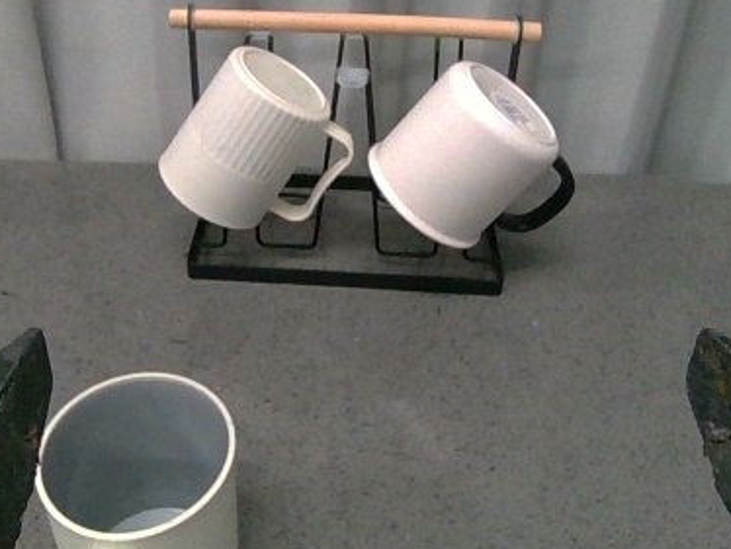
Camera view: the cup at <257, 122> left or right of the gripper?

Left!

gripper pushed 210 mm where it points... still short of the cup at <257, 122>? (yes/no)

Yes.

